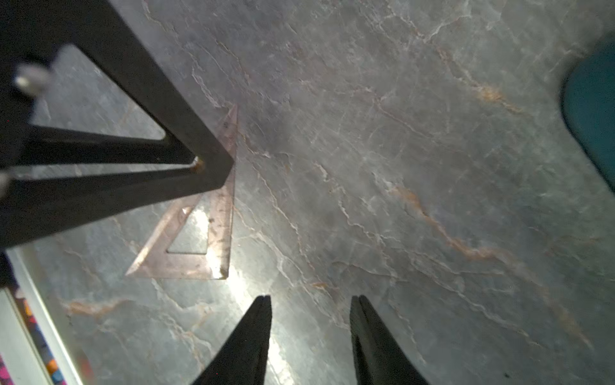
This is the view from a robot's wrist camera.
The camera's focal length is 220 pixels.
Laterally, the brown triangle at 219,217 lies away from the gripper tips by 6.4 cm left.
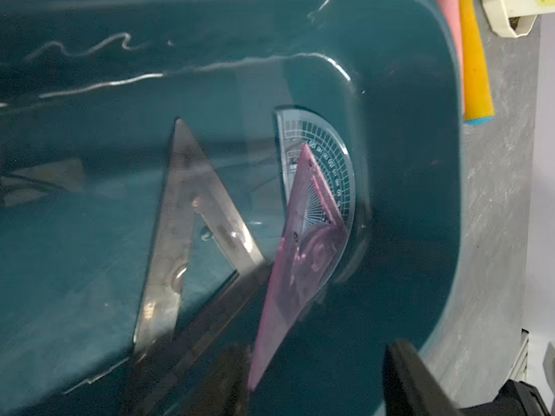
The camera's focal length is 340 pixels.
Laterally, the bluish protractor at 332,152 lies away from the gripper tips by 1.4 cm right.
